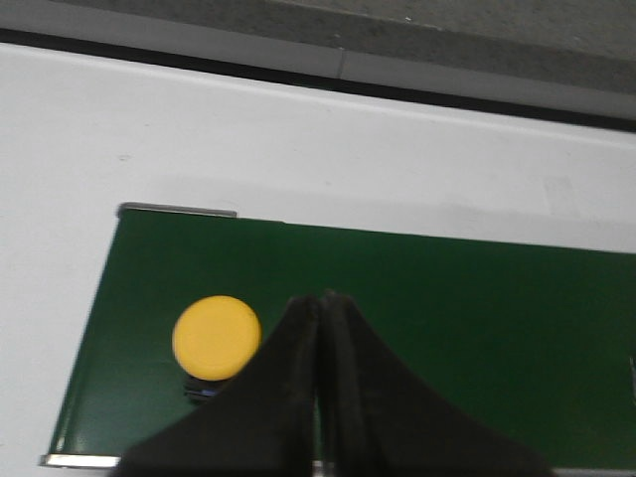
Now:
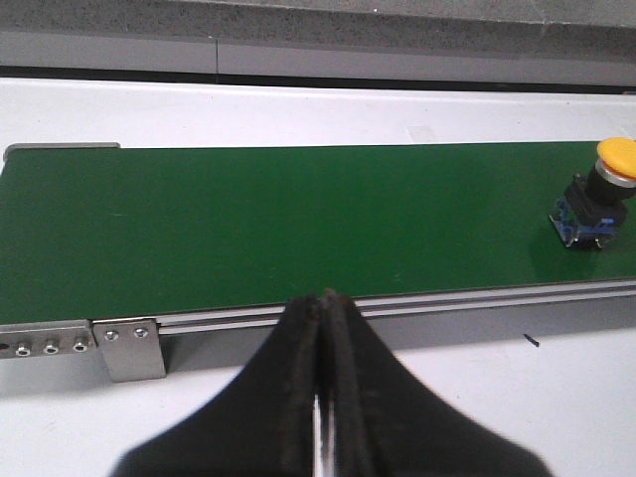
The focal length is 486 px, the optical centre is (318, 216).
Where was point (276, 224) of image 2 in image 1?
[399, 354]
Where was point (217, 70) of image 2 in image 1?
[339, 75]
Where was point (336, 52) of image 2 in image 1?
[481, 76]
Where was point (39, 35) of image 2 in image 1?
[154, 21]
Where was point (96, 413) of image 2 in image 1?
out of view
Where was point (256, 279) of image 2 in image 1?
hidden
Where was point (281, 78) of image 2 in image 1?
[409, 92]
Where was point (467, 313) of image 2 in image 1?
hidden
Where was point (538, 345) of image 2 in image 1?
out of view
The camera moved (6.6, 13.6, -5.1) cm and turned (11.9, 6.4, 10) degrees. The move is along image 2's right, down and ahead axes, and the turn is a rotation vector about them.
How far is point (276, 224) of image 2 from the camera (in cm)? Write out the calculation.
In image 1: (399, 354)
Lens distortion: small
With the camera's turn undone = (399, 354) rotated by (-11.9, -6.4, -10) degrees = (382, 455)
Shift in y = 455 - 224 = 231 px
Pixels from centre = 455 - 216 = 239 px
Depth = (focal length * move down - pixels from centre * move ahead) / shift = (486 * 13.6 - 239 * (-5.1)) / 231 = (6609.6 - (-1218.9)) / 231 = 7828.5 / 231 = 33.9 cm
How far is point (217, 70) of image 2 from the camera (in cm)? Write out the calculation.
In image 1: (339, 75)
Lens distortion: small
With the camera's turn undone = (339, 75) rotated by (-11.9, -6.4, -10) degrees = (270, 182)
Shift in y = 182 - 70 = 112 px
Pixels from centre = 182 - 216 = -34 px
Depth = (focal length * move down - pixels from centre * move ahead) / shift = (486 * 13.6 - (-34) * (-5.1)) / 112 = (6609.6 - 173.4) / 112 = 6436.2 / 112 = 57.5 cm
